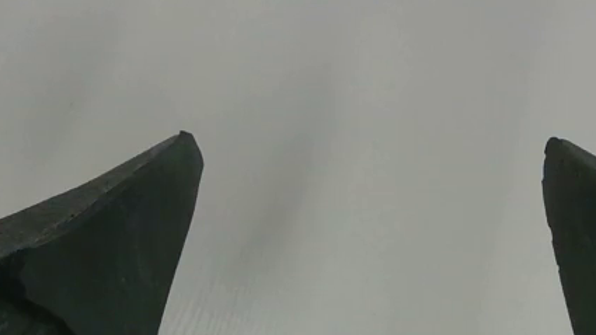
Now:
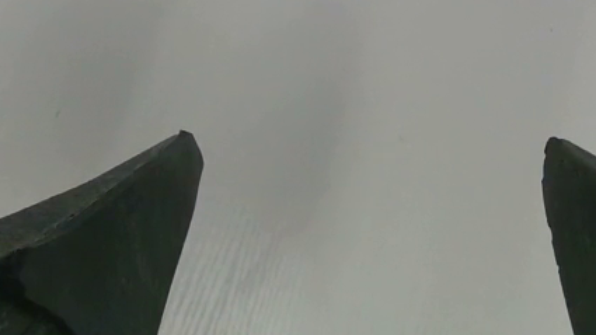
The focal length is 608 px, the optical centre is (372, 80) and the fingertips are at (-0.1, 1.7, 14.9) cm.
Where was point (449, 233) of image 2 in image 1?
[419, 240]
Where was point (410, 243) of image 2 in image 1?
[382, 247]
